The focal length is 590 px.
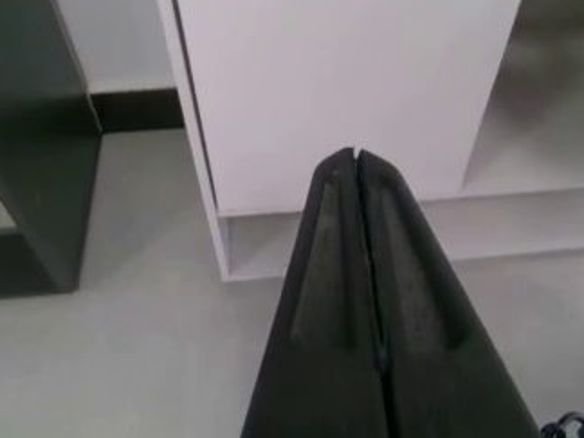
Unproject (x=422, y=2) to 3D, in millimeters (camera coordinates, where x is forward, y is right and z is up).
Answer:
(397, 90, 149)

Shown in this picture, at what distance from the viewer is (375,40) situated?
41.9 cm

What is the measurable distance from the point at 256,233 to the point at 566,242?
0.360 meters

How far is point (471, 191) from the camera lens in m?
0.585

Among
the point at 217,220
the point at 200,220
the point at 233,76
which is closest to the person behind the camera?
the point at 233,76

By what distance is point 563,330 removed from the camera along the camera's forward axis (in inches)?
25.34

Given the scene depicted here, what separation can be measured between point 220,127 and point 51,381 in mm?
338

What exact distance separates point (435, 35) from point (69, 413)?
0.496 m

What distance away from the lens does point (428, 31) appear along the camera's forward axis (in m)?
0.417

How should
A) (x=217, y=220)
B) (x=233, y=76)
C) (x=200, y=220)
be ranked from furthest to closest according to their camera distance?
(x=200, y=220), (x=217, y=220), (x=233, y=76)

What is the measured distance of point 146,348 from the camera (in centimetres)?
63.8

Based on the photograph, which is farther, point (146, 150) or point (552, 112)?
point (146, 150)

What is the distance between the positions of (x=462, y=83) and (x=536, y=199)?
0.285 m

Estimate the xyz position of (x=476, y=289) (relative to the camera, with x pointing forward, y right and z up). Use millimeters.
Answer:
(674, 212, -80)

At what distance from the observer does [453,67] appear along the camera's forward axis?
0.446 meters

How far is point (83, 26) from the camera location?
2.273 ft

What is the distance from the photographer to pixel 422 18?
40.7 cm

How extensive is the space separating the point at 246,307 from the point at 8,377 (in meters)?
0.254

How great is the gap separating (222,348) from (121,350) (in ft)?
0.351

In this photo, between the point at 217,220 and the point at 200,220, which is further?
the point at 200,220

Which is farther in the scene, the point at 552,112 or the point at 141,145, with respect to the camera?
the point at 141,145

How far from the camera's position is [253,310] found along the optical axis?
661 mm

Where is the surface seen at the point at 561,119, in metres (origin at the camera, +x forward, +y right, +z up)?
(0.625, 0.292, 0.108)
